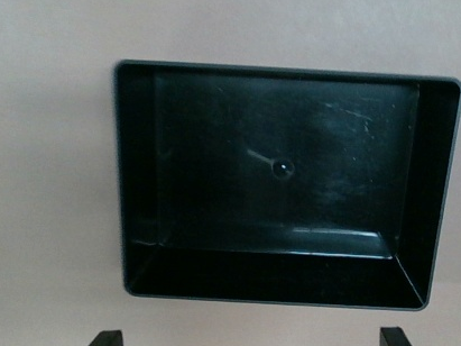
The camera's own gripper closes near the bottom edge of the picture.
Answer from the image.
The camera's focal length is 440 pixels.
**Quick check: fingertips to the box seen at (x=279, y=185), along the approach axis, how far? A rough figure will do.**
37 cm

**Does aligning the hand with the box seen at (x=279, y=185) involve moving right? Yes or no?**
Yes

